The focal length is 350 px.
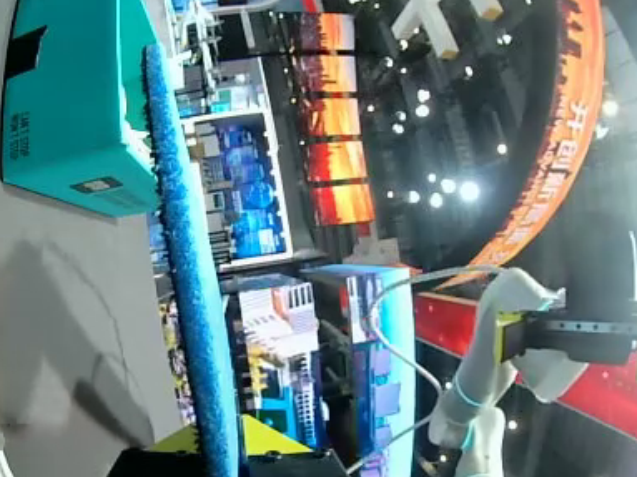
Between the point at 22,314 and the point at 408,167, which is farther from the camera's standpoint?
the point at 408,167

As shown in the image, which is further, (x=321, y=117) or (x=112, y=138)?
(x=321, y=117)

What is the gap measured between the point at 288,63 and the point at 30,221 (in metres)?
6.895

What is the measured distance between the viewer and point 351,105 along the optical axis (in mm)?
6640

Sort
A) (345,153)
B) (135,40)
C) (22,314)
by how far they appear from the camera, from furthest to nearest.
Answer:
(345,153) → (135,40) → (22,314)

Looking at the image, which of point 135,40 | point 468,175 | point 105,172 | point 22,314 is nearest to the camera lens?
point 22,314

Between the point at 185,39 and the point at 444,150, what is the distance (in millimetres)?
4520

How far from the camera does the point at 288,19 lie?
20.294ft

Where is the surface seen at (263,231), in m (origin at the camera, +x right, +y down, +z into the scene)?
(-0.992, -0.125, 6.355)

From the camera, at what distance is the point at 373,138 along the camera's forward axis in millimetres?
6612

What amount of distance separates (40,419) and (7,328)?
0.334ft

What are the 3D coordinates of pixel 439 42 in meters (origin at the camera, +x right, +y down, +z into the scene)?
(1.966, -2.982, 4.529)

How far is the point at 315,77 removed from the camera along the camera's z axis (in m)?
6.433

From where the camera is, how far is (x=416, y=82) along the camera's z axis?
5601 millimetres

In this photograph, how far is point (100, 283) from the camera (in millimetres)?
477

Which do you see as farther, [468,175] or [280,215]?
[280,215]

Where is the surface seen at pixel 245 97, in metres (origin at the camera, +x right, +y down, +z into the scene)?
(-1.251, -2.693, 6.169)

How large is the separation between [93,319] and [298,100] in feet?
21.611

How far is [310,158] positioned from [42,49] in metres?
6.434

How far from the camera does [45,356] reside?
0.275 meters

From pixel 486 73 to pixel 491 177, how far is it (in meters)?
1.500

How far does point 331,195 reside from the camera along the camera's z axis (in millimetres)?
6661

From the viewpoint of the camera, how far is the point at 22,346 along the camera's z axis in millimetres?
236
